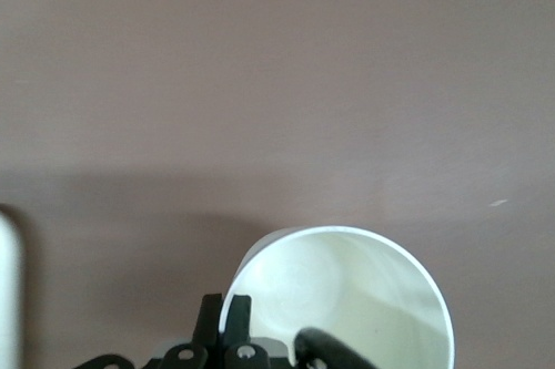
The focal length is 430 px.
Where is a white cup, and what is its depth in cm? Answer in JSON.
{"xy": [343, 280], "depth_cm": 20.5}
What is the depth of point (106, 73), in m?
0.28
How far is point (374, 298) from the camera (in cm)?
18.5
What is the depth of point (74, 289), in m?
0.27
